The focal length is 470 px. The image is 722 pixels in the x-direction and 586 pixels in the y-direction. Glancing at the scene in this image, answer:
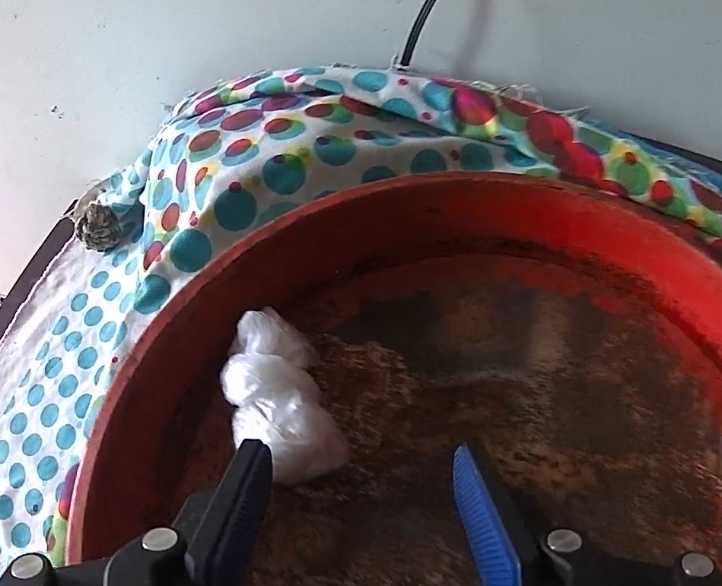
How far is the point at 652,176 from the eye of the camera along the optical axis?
251mm

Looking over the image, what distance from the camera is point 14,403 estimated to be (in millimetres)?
367

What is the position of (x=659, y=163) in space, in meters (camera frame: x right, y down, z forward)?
(0.192, -0.087, 0.249)

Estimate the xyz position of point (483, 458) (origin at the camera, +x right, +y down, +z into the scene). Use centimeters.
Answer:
(3.0, 4.0, 10.5)

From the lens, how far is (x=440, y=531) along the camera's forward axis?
0.523 feet

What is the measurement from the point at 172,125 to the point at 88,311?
223mm

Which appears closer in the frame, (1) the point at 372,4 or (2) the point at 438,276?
(2) the point at 438,276

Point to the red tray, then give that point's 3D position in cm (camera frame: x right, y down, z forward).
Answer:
(522, 210), at (8.4, -4.4, 23.1)

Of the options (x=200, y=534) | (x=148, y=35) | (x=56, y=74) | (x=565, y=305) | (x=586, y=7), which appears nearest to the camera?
(x=200, y=534)

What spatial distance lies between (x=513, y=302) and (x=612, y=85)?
0.223 meters

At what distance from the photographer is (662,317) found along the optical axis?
0.211 metres

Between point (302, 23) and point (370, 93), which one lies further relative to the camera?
point (302, 23)

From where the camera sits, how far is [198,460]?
0.592 ft

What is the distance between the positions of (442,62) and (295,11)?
0.124 meters

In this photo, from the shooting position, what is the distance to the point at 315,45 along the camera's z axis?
34.5 cm

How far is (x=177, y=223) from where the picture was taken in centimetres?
29.3

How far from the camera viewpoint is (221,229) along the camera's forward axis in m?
0.252

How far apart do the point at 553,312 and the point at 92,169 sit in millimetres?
559
